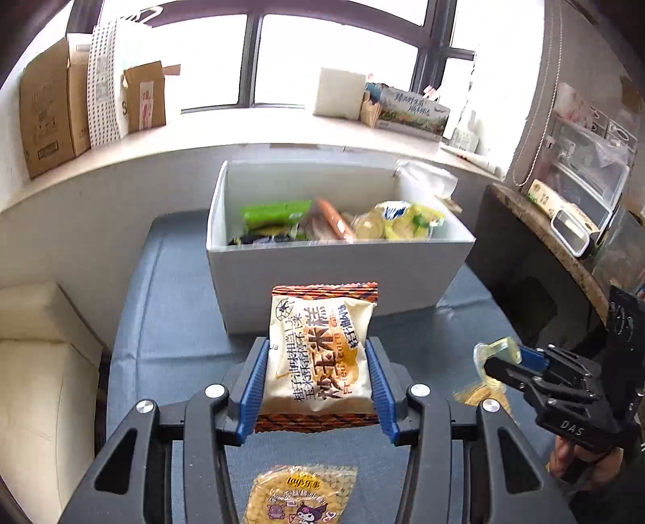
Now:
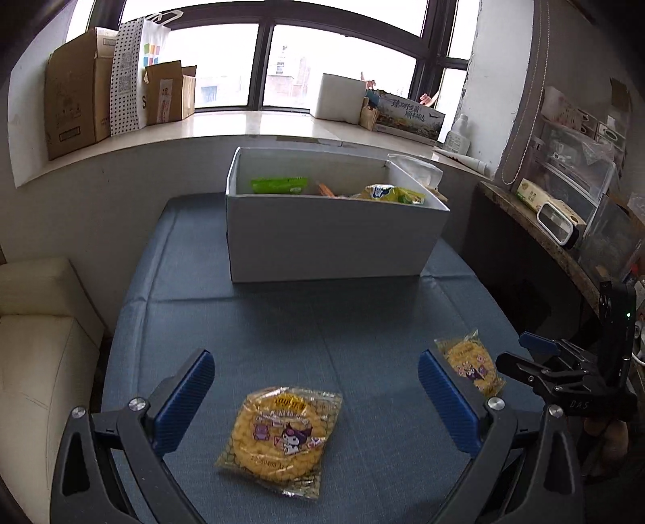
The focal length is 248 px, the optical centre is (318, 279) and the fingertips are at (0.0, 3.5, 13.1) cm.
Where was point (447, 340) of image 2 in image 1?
[465, 388]
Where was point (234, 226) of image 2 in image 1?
[220, 283]
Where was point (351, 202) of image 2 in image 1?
[361, 246]
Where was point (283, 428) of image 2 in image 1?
[297, 507]
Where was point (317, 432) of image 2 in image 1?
[332, 507]
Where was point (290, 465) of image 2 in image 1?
out of view
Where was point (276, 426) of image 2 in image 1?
[290, 506]
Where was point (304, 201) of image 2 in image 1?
[305, 250]
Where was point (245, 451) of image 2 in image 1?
out of view
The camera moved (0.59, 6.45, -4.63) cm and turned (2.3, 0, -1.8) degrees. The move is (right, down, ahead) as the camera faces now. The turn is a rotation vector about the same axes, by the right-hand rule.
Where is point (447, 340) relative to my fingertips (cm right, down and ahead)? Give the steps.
Same point in image 1: (465, 388)
Lens distortion: too large to triangulate
Estimated depth ≈ 27.3 cm
Right of the camera ≈ 16.1 cm
Down from the camera ≈ 7.6 cm
Offset = (right, down, depth) − fingertips = (16.1, 7.6, 27.3) − (0.0, 3.5, 13.1) = (16.1, 4.1, 14.2) cm
Between the fingers? no
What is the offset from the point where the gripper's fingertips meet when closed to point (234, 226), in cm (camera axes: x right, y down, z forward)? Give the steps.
Same point in image 1: (220, 283)
Lens distortion: small
Corrected for the turn = (220, 283) rotated by (-2.3, 0, 1.8) degrees = (220, 290)
Shift in y = 290 − 226 = 64 px
Pixels from centre = 290 − 279 = 11 px
Depth = (focal length × move down − pixels from centre × move ahead) ÷ shift = (248 × 6.45 − 11 × (-4.63)) ÷ 64 = (1599.6 − (-50.93)) ÷ 64 = 1650.53 ÷ 64 = 25.8 cm
Right of the camera ≈ -9.3 cm
Down from the camera ≈ -5.9 cm
Offset = (right, down, depth) − fingertips = (-9.3, -5.9, 25.8) − (0.0, 3.5, 13.1) = (-9.3, -9.4, 12.7) cm
Between the fingers? no
